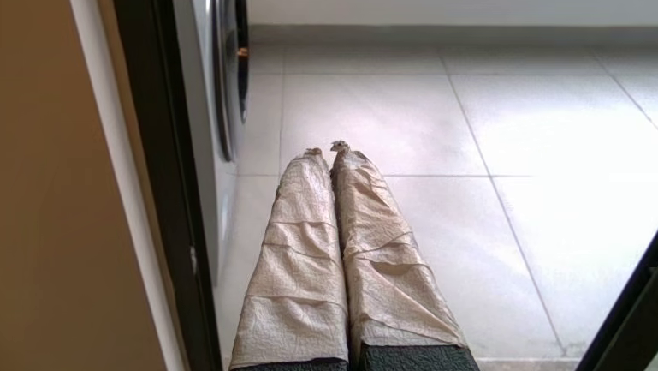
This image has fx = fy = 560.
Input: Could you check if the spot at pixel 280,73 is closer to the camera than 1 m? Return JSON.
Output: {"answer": false}
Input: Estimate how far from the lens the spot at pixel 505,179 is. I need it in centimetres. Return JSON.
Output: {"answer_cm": 163.0}
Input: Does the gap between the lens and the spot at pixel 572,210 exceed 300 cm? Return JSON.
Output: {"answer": false}
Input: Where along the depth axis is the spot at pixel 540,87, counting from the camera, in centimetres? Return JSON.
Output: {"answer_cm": 201.4}
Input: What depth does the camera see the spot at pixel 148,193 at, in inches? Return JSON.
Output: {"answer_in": 24.8}
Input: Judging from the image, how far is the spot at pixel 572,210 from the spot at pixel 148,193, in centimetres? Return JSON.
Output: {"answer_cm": 125.8}
